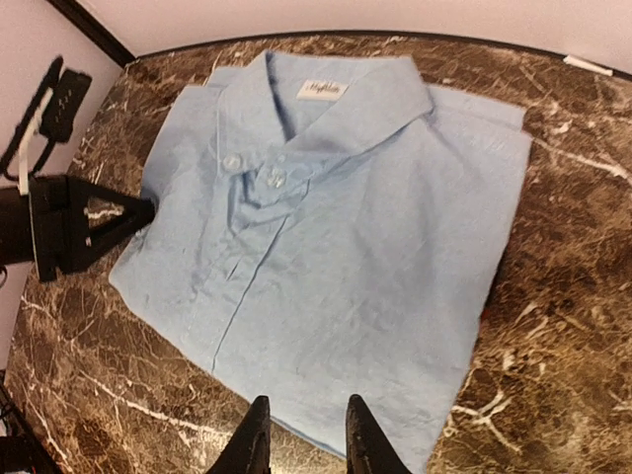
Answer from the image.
### Estimate depth: pixel [91, 457]. Answer in m.
0.314

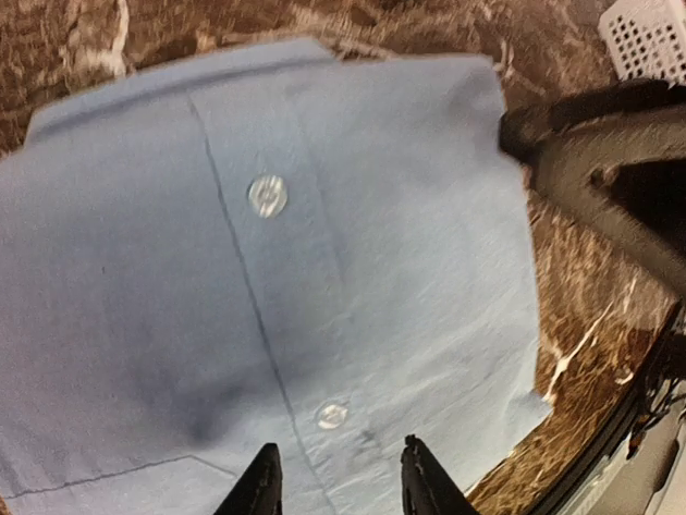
### Estimate depth: pixel [92, 272]. Answer in m.
0.099

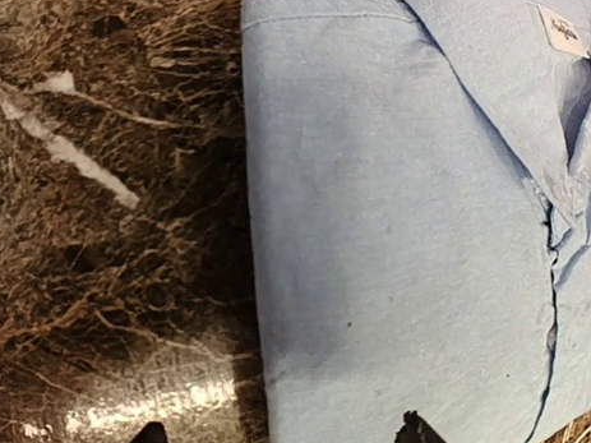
### Estimate depth: pixel [116, 174]. Answer in m.
0.116

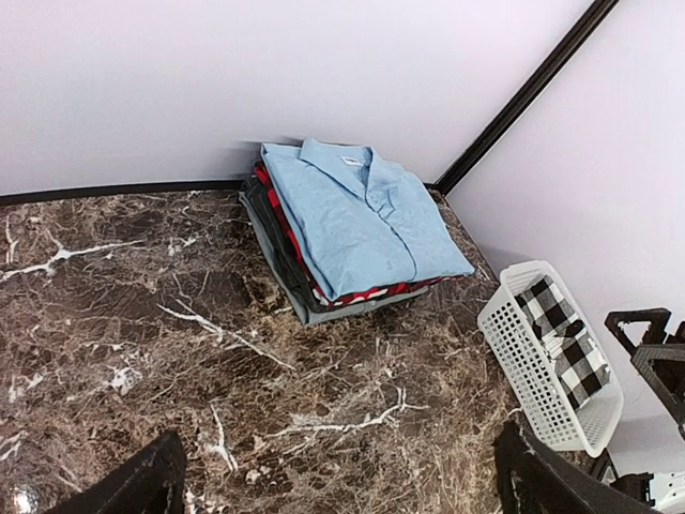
### Estimate depth: pixel [136, 321]. Answer in m.
0.347

